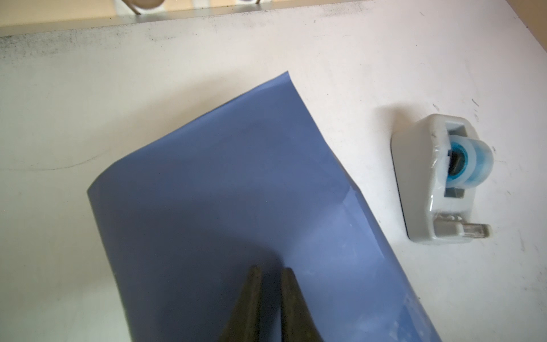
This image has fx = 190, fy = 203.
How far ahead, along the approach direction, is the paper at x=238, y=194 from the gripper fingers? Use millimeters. 25
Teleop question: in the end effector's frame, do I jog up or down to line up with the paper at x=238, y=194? up
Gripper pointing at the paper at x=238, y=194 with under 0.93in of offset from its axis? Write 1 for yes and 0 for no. 0
